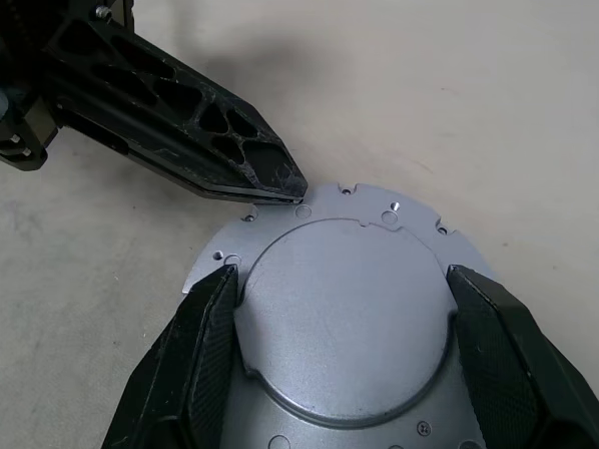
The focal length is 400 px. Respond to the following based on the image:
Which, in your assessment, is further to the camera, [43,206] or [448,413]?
[43,206]

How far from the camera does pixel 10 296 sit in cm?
13.1

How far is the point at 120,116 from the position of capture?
0.094 metres

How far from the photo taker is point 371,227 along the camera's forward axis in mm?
110

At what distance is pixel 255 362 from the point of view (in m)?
0.090

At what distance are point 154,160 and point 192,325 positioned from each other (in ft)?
0.147

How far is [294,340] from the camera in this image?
0.304 feet

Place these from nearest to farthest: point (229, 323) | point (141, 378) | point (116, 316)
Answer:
point (141, 378) → point (229, 323) → point (116, 316)

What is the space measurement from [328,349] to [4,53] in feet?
0.319

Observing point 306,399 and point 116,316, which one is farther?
point 116,316

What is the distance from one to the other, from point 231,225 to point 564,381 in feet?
0.274

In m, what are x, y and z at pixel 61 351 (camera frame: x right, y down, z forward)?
(-0.074, 0.040, 0.122)

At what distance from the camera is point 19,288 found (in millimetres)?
132

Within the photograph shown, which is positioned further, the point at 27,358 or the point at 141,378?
the point at 27,358

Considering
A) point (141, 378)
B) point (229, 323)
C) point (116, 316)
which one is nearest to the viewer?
point (141, 378)

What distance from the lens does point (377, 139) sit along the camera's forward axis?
0.164 meters

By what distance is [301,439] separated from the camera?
8.2 centimetres

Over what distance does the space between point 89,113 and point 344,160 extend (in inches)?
3.68

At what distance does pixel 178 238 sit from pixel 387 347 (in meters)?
0.083

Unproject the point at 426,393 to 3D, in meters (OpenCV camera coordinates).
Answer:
(0.028, 0.038, 0.088)

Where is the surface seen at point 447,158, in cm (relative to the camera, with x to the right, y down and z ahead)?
(6.1, -2.7, 16.0)

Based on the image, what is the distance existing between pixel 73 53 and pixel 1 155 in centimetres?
3.2

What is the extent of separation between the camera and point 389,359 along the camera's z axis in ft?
0.296
